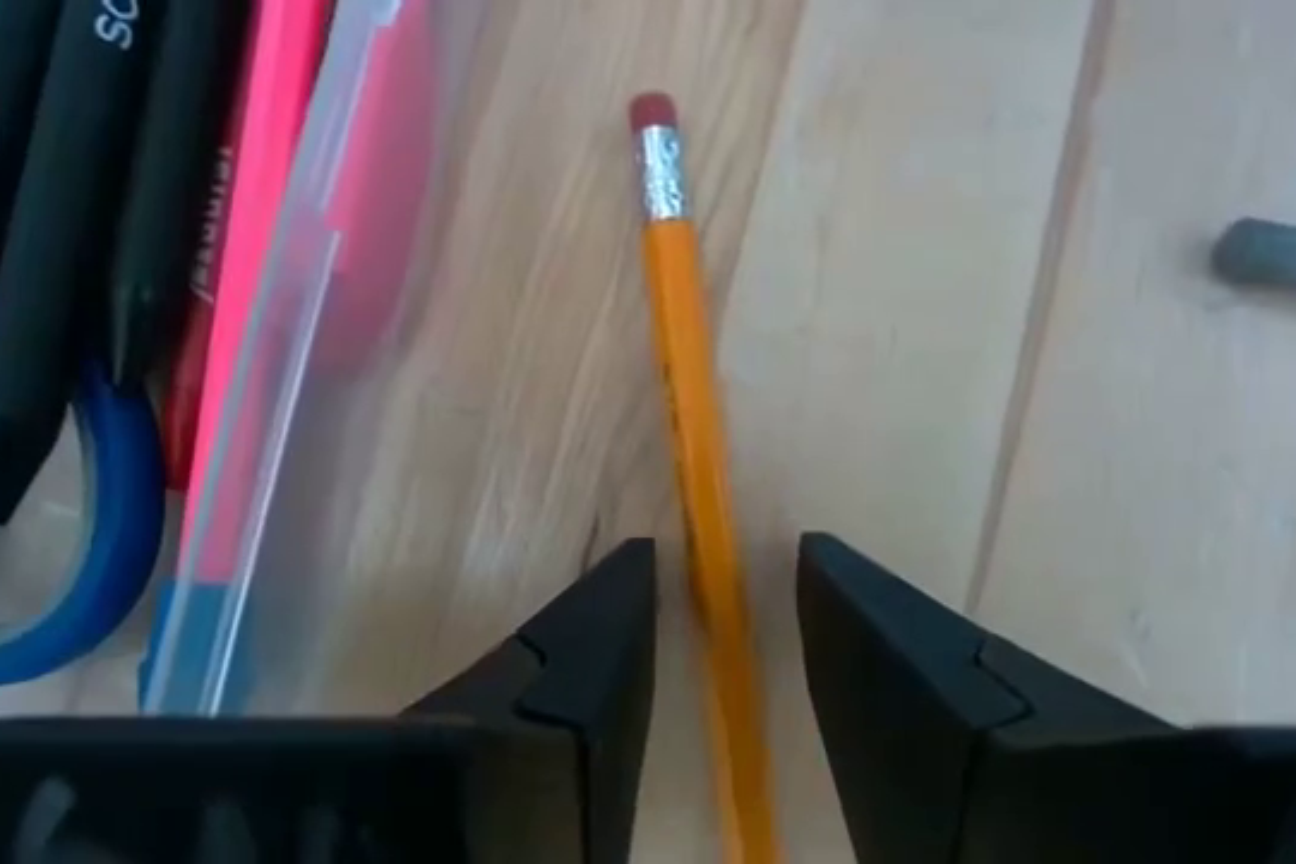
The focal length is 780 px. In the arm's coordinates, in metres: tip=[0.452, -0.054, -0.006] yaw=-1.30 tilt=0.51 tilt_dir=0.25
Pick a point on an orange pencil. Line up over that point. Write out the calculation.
Orange pencil: at (692, 411)
Spot straight below the gripper: (732, 575)
Error right in the picture ≈ -0.006 m
Error up in the picture ≈ 0.022 m
Picture right, in the arm's axes = (cos(yaw), sin(yaw)) = (cos(-1.30), sin(-1.30)) = (0.267, -0.964)
Picture up, in the arm's axes = (-sin(yaw), cos(yaw)) = (0.964, 0.267)
Move = error right × picture right + error up × picture up = -0.006 × (0.267, -0.964) + 0.022 × (0.964, 0.267) = (0.020, 0.012) m
New position = tip + move = (0.452, -0.054) + (0.020, 0.012) = (0.472, -0.042) m
Distance to move = √(0.020² + 0.012²) = 0.023 m
Lined up before the move (within 0.02 m)? 0.023 ≥ 0.02, so no
